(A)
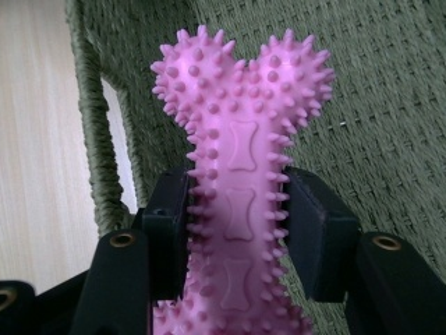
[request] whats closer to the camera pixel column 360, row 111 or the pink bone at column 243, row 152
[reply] pink bone at column 243, row 152
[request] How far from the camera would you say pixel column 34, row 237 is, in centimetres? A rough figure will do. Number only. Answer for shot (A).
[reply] 25
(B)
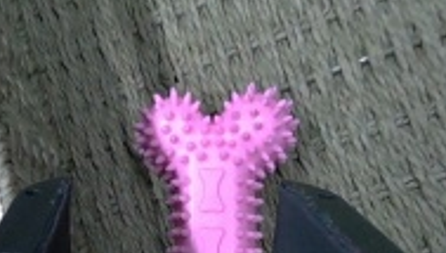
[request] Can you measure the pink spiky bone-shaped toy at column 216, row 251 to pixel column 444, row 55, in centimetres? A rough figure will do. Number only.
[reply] 12
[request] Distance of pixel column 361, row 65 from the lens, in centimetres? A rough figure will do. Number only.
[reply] 22
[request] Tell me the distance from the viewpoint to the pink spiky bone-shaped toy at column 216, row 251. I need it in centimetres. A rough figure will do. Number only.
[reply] 17
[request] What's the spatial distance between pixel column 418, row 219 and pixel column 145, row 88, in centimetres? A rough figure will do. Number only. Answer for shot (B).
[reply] 12
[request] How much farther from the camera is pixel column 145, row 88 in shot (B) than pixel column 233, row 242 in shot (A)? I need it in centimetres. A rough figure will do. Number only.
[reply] 14
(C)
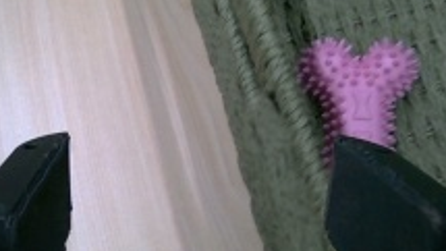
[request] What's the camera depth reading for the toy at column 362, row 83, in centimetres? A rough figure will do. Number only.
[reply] 23
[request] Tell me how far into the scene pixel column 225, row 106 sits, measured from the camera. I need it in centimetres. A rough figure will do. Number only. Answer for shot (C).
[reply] 26
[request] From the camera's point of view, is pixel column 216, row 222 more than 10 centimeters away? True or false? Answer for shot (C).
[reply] True
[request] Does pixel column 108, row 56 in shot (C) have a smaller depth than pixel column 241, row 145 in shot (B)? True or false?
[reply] False
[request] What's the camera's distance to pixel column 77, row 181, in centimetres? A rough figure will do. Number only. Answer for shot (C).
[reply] 25
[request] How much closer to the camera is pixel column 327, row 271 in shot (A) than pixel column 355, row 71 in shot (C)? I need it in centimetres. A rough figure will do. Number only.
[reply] 16
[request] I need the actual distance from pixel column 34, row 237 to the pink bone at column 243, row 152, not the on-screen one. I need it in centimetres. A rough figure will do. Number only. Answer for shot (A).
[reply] 25
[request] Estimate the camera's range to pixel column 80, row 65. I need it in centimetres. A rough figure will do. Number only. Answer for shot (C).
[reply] 27
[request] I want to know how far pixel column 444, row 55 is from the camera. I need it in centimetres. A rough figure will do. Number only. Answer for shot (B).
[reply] 22
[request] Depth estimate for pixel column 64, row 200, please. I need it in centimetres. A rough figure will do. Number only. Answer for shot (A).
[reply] 26
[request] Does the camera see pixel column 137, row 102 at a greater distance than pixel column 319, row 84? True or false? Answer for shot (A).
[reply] True
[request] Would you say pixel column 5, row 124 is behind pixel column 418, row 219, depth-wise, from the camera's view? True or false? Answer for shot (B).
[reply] False
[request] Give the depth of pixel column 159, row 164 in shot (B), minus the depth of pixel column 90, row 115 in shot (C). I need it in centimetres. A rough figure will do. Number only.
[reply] -7
